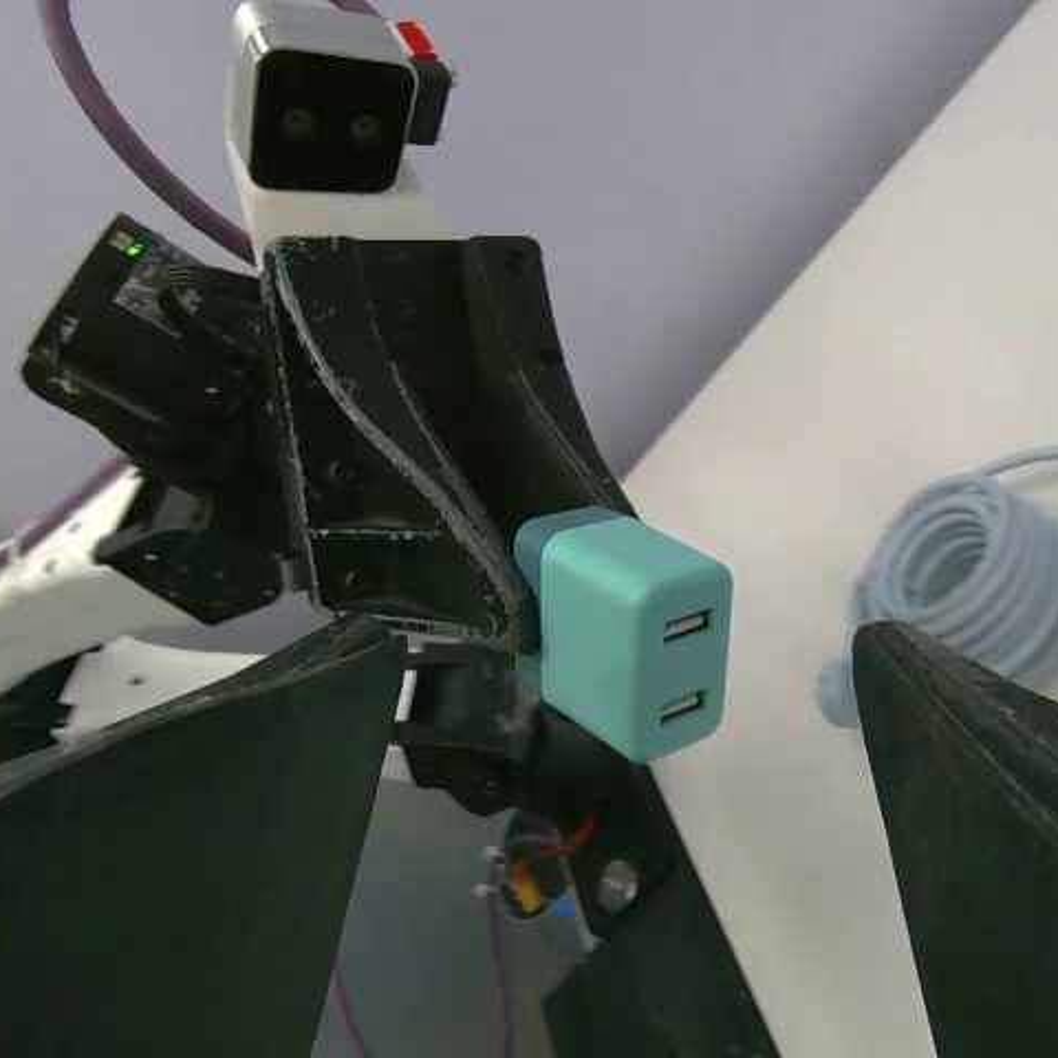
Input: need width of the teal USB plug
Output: Approx. 0.040 m.
